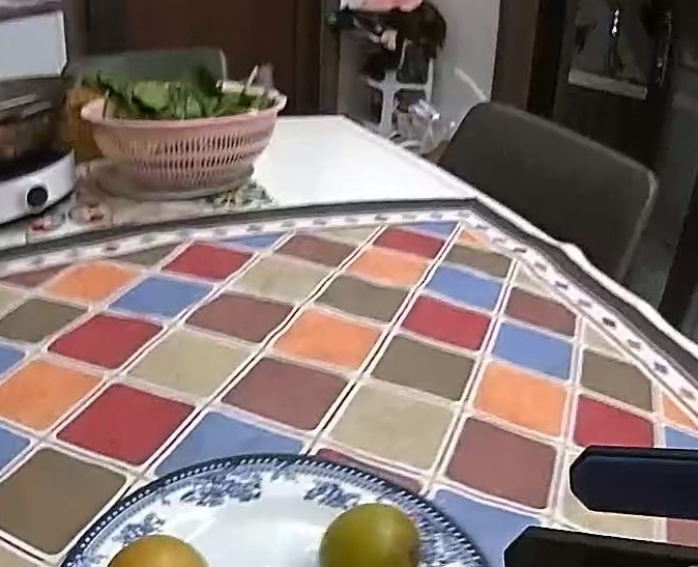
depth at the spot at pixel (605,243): 29.6 inches
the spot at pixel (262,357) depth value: 18.0 inches
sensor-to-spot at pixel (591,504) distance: 6.5 inches
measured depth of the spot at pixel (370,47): 85.9 inches
